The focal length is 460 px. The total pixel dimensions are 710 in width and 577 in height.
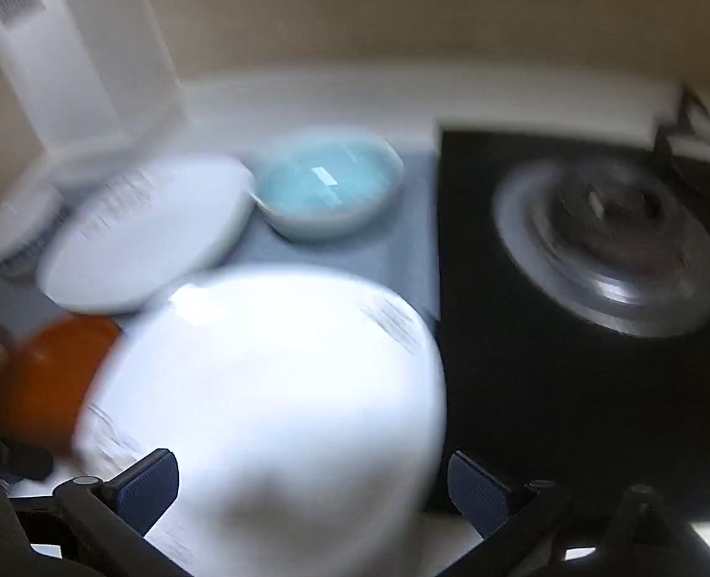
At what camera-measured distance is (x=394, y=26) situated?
0.50 meters

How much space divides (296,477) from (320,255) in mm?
183

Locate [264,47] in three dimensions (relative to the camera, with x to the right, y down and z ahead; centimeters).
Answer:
(-11.1, -32.1, 54.3)

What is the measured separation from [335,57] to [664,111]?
1.418 ft

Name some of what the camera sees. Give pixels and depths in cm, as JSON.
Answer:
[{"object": "white plate", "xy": [278, 390], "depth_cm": 28.0}, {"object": "burner", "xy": [613, 253], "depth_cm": 29.8}, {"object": "orange plate", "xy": [47, 377], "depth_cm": 31.2}]

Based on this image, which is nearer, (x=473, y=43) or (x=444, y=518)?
(x=444, y=518)

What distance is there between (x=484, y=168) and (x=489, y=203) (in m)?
0.06

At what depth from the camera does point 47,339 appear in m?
0.34

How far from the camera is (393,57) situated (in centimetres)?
53.0

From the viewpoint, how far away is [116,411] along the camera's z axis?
26.3 cm

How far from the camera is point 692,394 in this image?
236mm

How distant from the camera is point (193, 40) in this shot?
54.1 cm

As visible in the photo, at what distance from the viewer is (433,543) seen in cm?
20.4

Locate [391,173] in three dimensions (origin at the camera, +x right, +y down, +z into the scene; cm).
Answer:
(3.0, -9.5, 37.3)

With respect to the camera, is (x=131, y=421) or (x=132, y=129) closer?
(x=131, y=421)

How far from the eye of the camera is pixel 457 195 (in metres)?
0.40

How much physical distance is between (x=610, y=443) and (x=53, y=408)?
1.258ft
